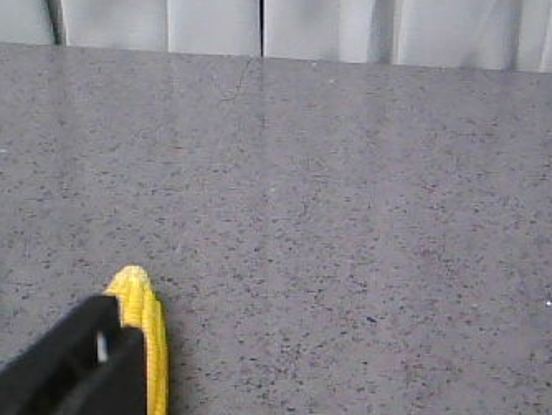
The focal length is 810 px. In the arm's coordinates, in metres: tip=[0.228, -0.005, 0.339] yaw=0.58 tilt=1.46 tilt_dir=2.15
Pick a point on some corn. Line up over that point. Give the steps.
Corn: pixel (139, 300)
Spot straight below the gripper: below the picture
Offset right in the picture ≈ -0.105 m
Offset up in the picture ≈ 0.238 m
Picture right, in the arm's axes = (cos(yaw), sin(yaw)) = (cos(0.58), sin(0.58)) = (0.836, 0.548)
Picture up, in the arm's axes = (-sin(yaw), cos(yaw)) = (-0.548, 0.836)
Move = offset right × picture right + offset up × picture up = -0.105 × (0.836, 0.548) + 0.238 × (-0.548, 0.836) = (-0.218, 0.141) m
Goal = tip + move = (0.228, -0.005) + (-0.218, 0.141) = (0.010, 0.136) m
Length of the move = √((-0.218)² + 0.141²) = 0.260 m
Lined up before the move (within 0.02 m)? 0.260 ≥ 0.02, so no
